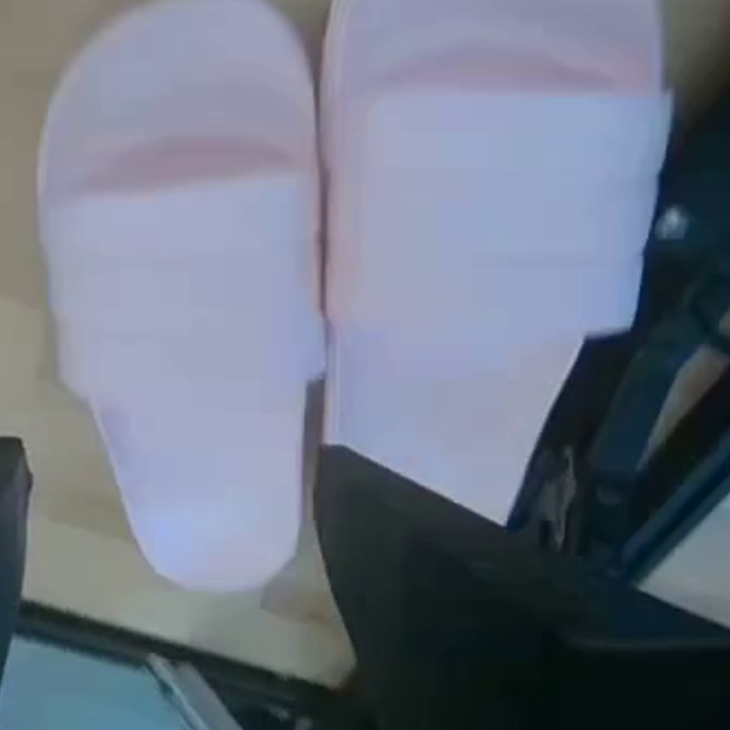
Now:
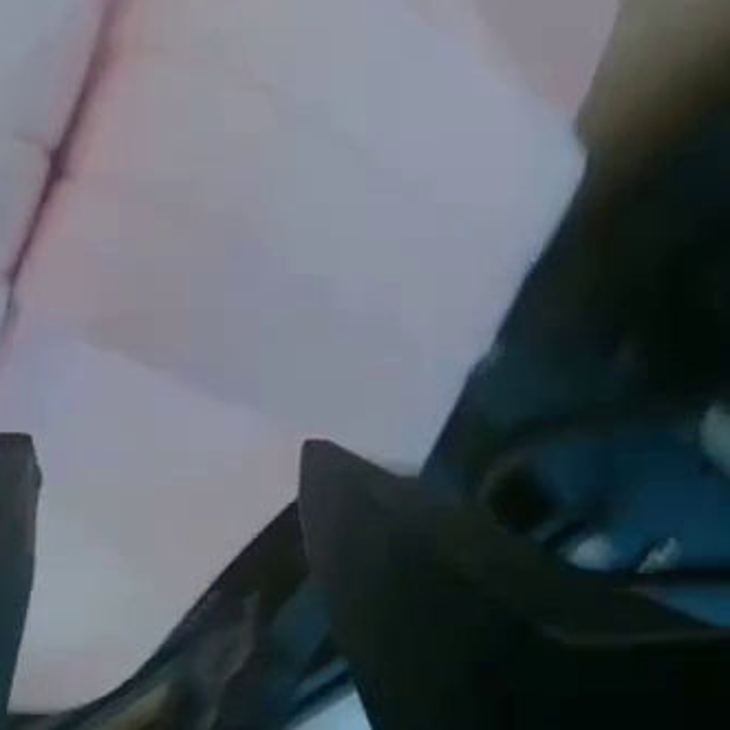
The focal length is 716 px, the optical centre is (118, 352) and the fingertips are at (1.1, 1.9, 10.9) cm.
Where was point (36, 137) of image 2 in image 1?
[307, 238]
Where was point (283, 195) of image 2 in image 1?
[454, 212]
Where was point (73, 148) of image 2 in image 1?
[329, 231]
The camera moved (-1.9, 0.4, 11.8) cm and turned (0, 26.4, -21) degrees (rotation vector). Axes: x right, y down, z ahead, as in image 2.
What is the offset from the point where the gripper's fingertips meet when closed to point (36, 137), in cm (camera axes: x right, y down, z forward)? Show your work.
In image 1: (307, 238)
Lens distortion: small
Without the rotation = (307, 238) rotated by (0, -26.4, 21) degrees = (6, 254)
Disparity in y = 254 − 137 = 117 px
Pixels from centre = 254 − 352 = -98 px
Depth = (focal length × move down − pixels from centre × move ahead) ÷ disparity = (716 × 0.4 − (-98) × 11.8) ÷ 117 = (286.4 − (-1156.4)) ÷ 117 = 1442.8 ÷ 117 = 12.3 cm
Right of the camera = (x − centre x) × depth ÷ focal length = (36 − 118) × 12.3 ÷ 716 = -1.4 cm
Down from the camera = (y − centre y) × depth ÷ focal length = (137 − 352) × 12.3 ÷ 716 = -3.7 cm
Offset = (right, down, depth) − fingertips = (-1.4, -3.7, 12.3) − (1.1, 1.9, 10.9) = (-2.5, -5.6, 1.4) cm
If I closed now, would that point be between the fingertips? no
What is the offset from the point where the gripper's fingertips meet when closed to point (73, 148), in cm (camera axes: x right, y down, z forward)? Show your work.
In image 1: (329, 231)
Lens distortion: small
Without the rotation = (329, 231) rotated by (0, -26.4, 21) degrees = (28, 257)
Disparity in y = 257 − 148 = 109 px
Pixels from centre = 257 − 352 = -95 px
Depth = (focal length × move down − pixels from centre × move ahead) ÷ disparity = (716 × 0.4 − (-95) × 11.8) ÷ 109 = (286.4 − (-1121)) ÷ 109 = 1407.4 ÷ 109 = 12.9 cm
Right of the camera = (x − centre x) × depth ÷ focal length = (73 − 118) × 12.9 ÷ 716 = -0.8 cm
Down from the camera = (y − centre y) × depth ÷ focal length = (148 − 352) × 12.9 ÷ 716 = -3.7 cm
Offset = (right, down, depth) − fingertips = (-0.8, -3.7, 12.9) − (1.1, 1.9, 10.9) = (-1.9, -5.6, 2.0) cm
If I closed now, would that point be between the fingertips? no
